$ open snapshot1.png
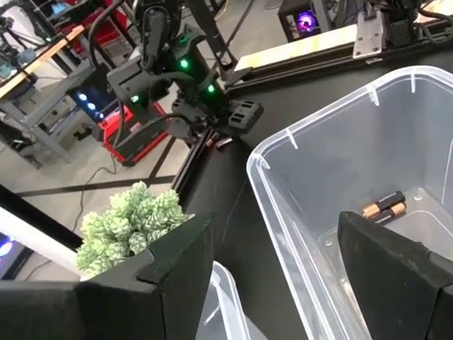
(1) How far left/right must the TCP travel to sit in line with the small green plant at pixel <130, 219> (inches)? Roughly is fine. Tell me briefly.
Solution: Best guess: 6 inches to the left.
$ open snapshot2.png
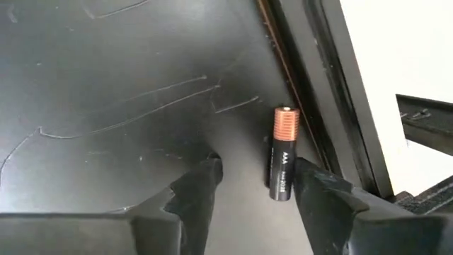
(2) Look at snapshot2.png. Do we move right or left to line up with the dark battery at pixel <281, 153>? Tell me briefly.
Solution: Right!
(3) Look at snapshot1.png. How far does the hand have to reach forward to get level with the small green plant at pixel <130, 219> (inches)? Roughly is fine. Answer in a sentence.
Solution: It's 9 inches.
